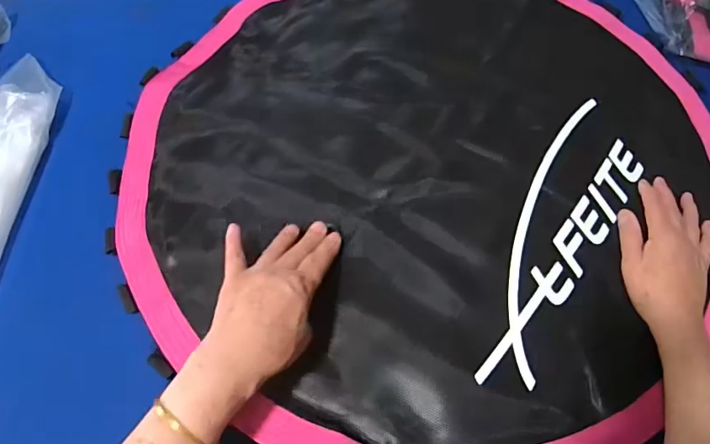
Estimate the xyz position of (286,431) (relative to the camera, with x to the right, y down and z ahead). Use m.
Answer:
(-0.056, 0.175, 0.407)

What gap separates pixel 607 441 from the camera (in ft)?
1.239

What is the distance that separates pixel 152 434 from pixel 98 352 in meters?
0.185

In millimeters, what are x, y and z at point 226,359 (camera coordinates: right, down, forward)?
(-96, 102, 370)

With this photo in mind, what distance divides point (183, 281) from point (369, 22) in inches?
16.74

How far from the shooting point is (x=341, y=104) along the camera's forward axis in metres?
0.613

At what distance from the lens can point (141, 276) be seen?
1.623ft

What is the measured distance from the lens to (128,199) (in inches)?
21.88

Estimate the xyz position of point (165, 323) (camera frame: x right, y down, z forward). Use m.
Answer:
(-0.183, 0.095, 0.471)

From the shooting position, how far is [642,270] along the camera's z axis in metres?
0.426

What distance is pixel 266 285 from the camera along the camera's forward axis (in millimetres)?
423

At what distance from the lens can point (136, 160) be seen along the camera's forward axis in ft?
1.932

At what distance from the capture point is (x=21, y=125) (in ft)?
2.025

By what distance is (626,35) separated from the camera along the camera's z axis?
61.7cm
